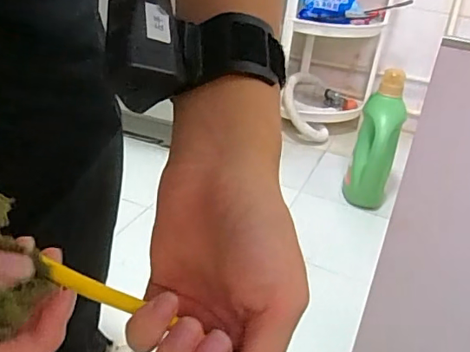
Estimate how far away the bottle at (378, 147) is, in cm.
126.0
